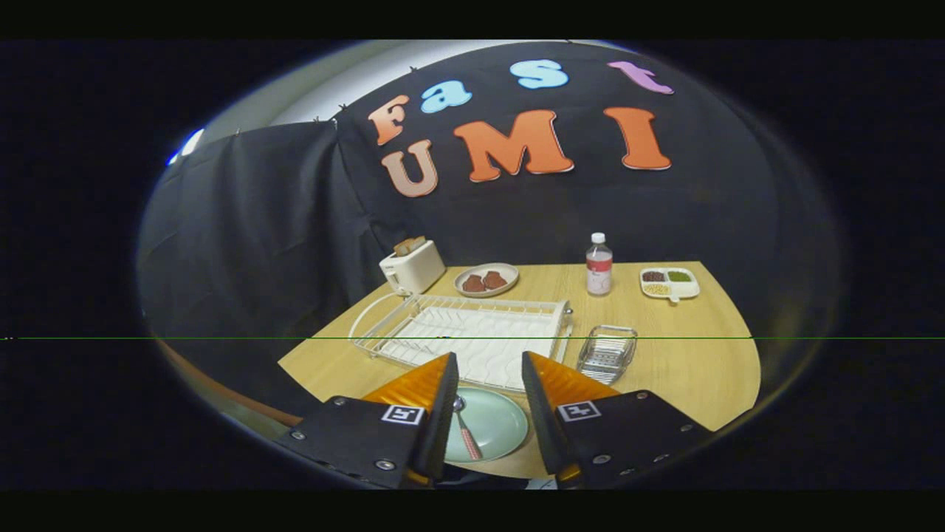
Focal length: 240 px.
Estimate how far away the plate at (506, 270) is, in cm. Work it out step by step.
Real span ≈ 21.0 cm
Edge pixels: (456, 288), (518, 271)
Span in the image = √((518 - 456)² + (288 - 271)²) = 64 px
Depth = focal length · real span / span in the image = 240 · 21.0 / 64 = 78.8 cm
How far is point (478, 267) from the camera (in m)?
0.880
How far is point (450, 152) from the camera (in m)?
0.832
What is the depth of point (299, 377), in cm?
48.9
